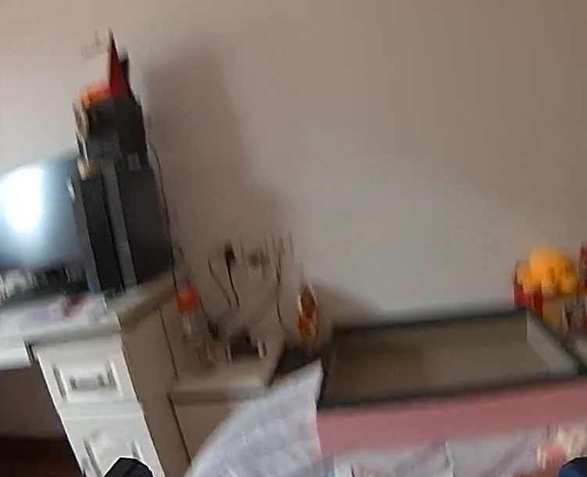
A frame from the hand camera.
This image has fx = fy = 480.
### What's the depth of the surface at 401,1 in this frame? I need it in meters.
1.46 m

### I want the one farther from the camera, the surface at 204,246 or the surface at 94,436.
the surface at 204,246

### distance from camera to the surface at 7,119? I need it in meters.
1.70 m

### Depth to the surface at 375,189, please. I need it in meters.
1.54 m

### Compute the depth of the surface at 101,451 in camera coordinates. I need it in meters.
1.20 m

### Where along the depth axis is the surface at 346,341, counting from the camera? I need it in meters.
0.65 m

